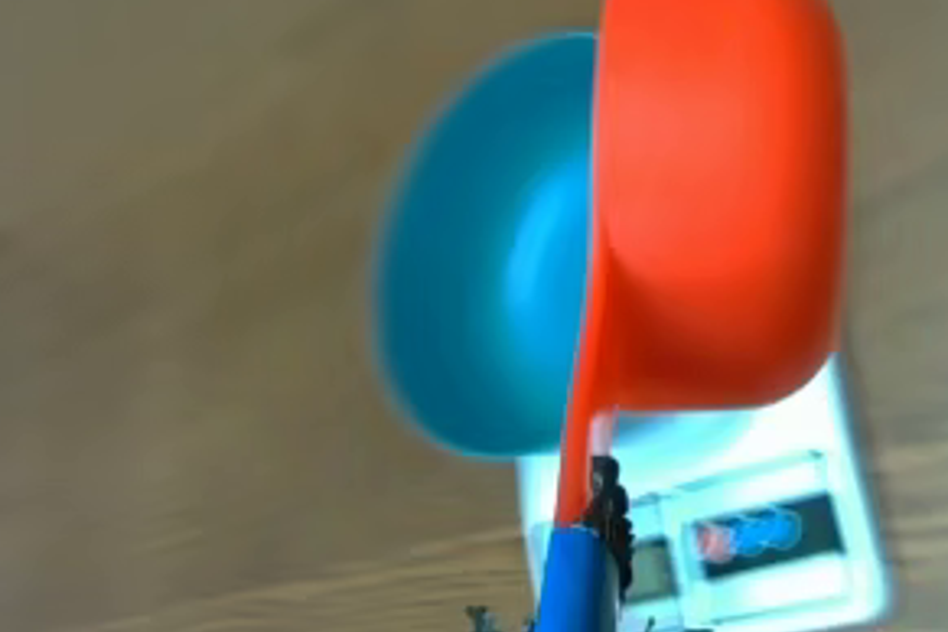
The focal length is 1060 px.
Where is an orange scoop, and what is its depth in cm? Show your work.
Location: (718, 122)
Edges: (590, 234), (843, 257)
Apparent span = sqrt((843 - 590)**2 + (257 - 234)**2) = 254 px
True span ~ 2.7 cm
Distance = focal length * true span / apparent span = 1060 * 2.7 / 254 = 11.3 cm
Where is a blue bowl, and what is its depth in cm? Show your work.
Location: (483, 245)
Edges: (474, 454), (489, 67)
Apparent span = sqrt((489 - 474)**2 + (454 - 67)**2) = 387 px
True span ~ 15.8 cm
Distance = focal length * true span / apparent span = 1060 * 15.8 / 387 = 43.3 cm
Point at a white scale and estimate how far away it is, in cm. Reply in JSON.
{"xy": [760, 568], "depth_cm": 40.5}
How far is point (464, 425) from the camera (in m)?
0.42
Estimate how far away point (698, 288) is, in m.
0.11
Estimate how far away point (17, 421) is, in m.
0.87
